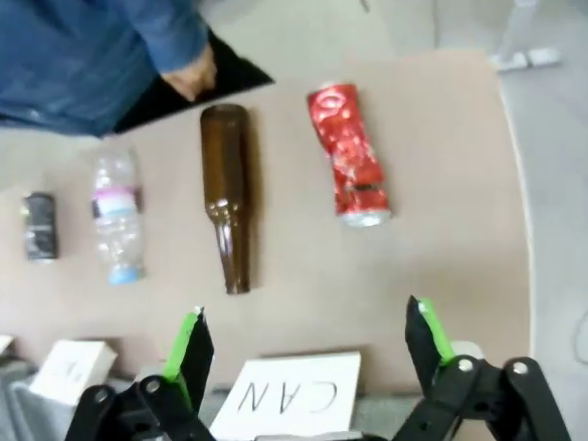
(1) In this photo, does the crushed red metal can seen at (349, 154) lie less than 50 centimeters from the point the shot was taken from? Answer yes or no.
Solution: Yes.
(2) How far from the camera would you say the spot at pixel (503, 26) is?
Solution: Around 107.0 centimeters.
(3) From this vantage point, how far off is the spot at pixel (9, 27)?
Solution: Close to 29.1 centimeters.
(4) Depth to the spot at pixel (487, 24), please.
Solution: 109.1 centimeters or so.
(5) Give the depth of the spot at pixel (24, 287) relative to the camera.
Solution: 55.0 centimeters from the camera.
